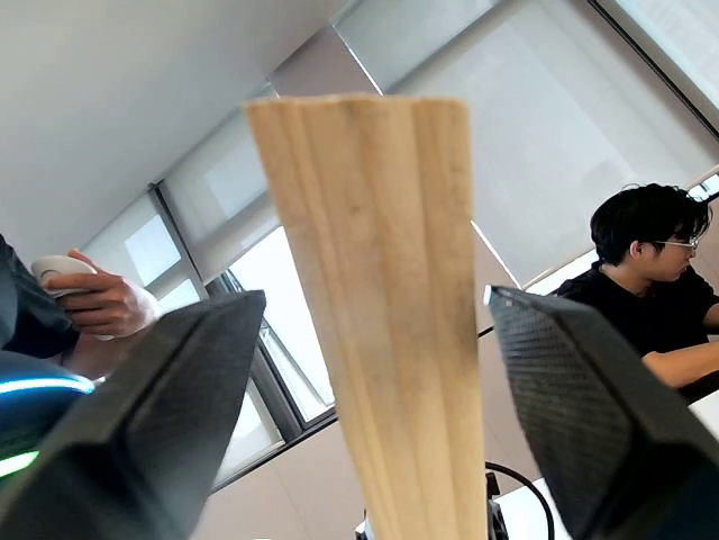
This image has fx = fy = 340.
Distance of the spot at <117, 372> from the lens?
58mm
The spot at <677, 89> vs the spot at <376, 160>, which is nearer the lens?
the spot at <376, 160>
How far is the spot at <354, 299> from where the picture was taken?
90mm
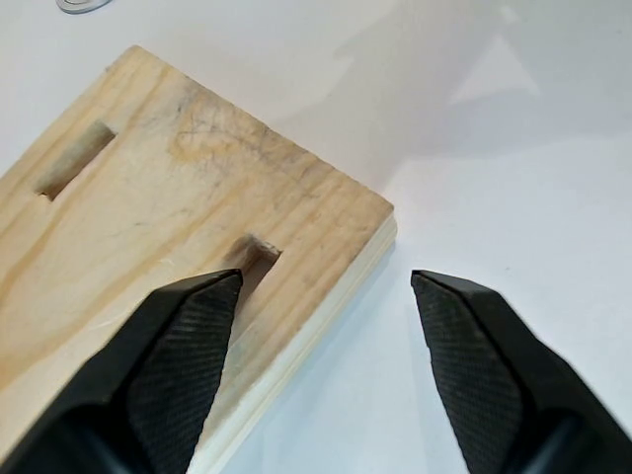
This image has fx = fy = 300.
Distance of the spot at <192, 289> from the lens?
73mm
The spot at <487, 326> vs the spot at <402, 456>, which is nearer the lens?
the spot at <487, 326>
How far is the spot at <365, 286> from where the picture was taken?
118mm
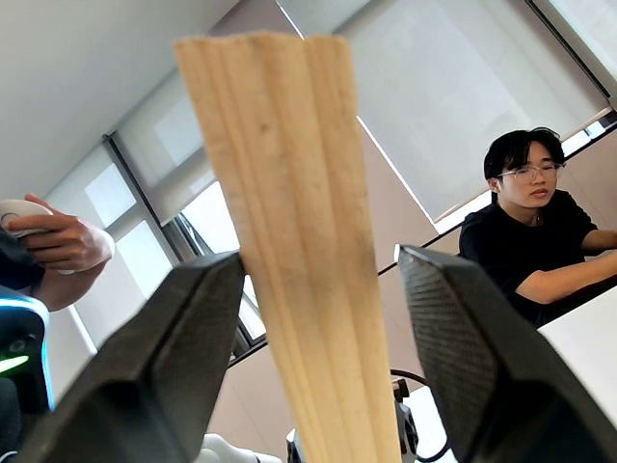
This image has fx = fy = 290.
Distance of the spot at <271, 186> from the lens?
83mm
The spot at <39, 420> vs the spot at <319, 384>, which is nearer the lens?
the spot at <319, 384>
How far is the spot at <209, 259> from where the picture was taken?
80mm
